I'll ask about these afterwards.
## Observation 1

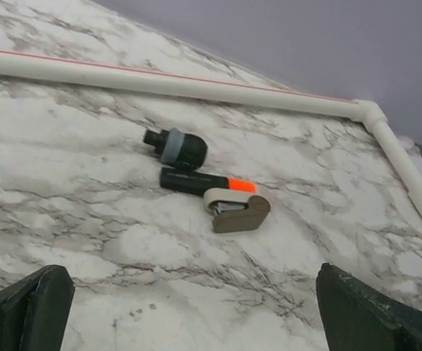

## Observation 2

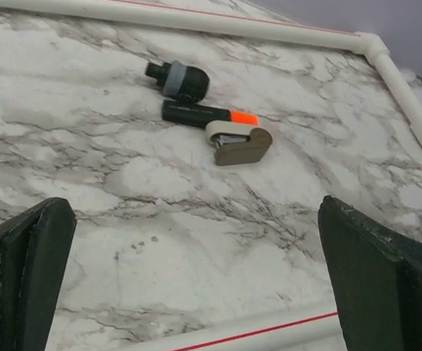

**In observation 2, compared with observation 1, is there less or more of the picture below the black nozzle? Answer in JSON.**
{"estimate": "more"}

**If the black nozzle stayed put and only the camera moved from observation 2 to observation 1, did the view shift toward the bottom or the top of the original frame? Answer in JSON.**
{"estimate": "the top"}

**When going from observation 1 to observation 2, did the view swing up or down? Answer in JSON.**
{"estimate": "down"}

